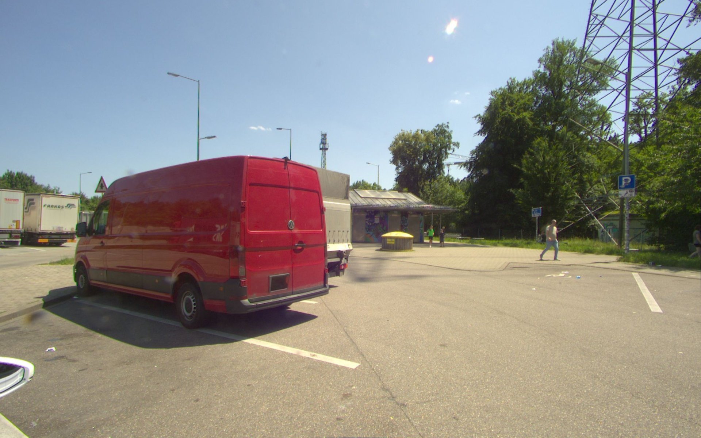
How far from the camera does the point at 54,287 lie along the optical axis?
8.53 m

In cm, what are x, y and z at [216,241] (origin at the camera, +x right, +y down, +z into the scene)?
(-191, 21, 507)

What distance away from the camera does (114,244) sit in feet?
23.3

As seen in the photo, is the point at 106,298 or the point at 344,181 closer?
the point at 106,298

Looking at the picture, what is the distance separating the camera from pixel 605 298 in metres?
7.68

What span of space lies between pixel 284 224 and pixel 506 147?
5370cm

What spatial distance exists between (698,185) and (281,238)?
17.6 meters

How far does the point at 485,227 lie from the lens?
55.9 meters

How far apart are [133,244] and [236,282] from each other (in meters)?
3.08

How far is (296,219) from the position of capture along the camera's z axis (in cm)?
565

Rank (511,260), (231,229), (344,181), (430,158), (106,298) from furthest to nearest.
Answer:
(430,158), (511,260), (344,181), (106,298), (231,229)

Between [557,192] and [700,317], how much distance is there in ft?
91.5

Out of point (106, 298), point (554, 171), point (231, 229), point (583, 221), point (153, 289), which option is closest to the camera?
point (231, 229)

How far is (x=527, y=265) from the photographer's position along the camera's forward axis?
14638 millimetres

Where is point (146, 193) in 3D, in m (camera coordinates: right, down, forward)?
(-3.71, -0.56, 6.51)

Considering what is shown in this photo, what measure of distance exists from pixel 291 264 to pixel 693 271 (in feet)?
47.4

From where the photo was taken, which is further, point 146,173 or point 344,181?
point 344,181

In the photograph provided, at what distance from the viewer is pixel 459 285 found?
9.52 m

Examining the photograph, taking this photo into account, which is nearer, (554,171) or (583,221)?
(554,171)

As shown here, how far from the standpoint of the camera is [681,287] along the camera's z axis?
928 centimetres

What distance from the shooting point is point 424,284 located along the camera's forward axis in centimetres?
984

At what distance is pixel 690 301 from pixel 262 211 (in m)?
8.68

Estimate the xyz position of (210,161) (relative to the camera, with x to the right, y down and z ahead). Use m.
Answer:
(-2.12, -0.94, 5.41)
